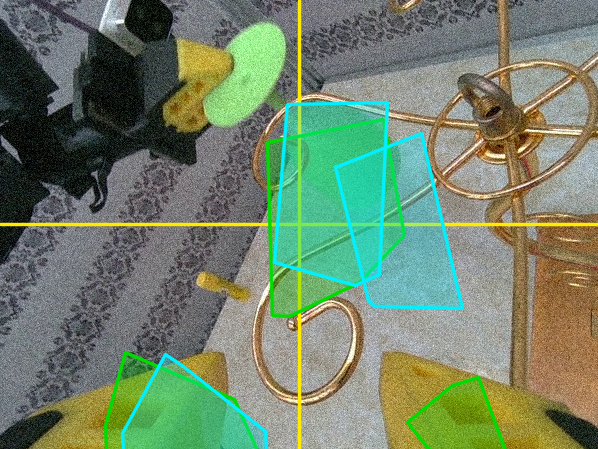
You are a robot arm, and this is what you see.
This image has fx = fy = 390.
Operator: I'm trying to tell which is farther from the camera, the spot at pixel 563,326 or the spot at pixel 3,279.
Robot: spot at pixel 3,279
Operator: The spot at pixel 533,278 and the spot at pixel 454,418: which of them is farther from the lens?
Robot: spot at pixel 533,278
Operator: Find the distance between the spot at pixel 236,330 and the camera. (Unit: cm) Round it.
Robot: 71
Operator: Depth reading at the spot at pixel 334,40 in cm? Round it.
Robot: 74
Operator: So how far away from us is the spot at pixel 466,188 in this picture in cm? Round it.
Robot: 50
